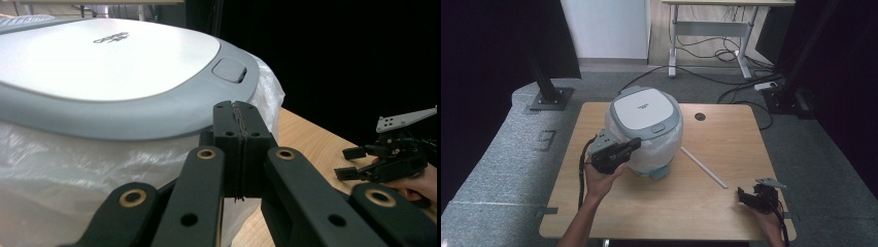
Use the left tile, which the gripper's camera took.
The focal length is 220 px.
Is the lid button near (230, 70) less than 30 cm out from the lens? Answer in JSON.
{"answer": true}
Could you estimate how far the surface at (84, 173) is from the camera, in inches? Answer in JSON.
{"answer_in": 3.7}
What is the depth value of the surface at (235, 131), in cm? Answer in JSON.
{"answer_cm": 8.5}
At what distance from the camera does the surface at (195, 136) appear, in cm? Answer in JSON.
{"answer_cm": 9.8}
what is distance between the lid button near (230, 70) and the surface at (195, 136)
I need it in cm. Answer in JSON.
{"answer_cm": 7.4}
